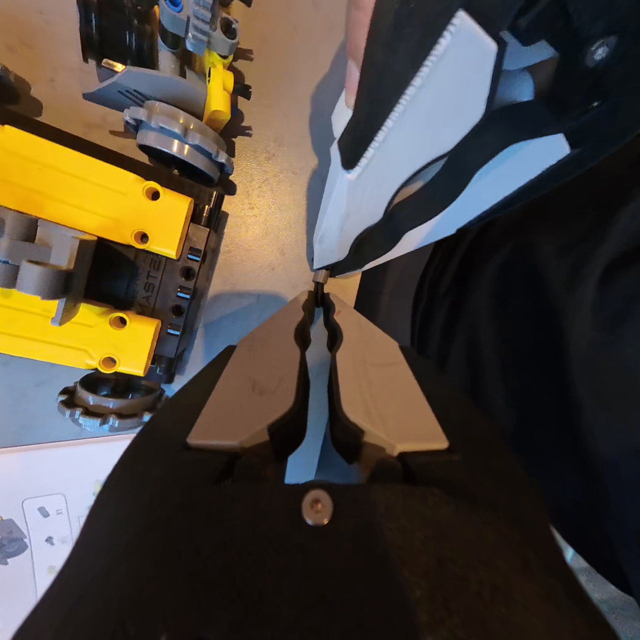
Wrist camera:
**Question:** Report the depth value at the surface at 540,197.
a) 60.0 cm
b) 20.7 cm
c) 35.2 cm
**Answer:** b

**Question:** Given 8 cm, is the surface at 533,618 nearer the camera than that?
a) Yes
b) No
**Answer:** a

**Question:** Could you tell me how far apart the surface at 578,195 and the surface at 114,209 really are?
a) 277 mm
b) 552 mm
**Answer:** a

